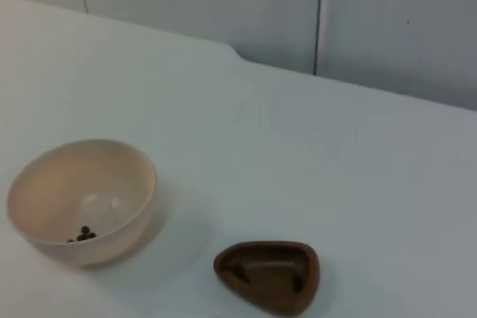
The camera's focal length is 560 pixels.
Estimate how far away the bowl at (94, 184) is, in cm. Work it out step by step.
Actual size ≈ 14.3 cm
Edges: (10, 188), (150, 212)
Apparent size = √((150 − 10)² + (212 − 188)²) = 142 px
Distance = focal length × actual size ÷ apparent size = 560 × 14.3 ÷ 142 = 56.4 cm
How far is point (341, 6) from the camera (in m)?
0.690
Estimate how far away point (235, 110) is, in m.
0.712
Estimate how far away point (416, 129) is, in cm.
64.6
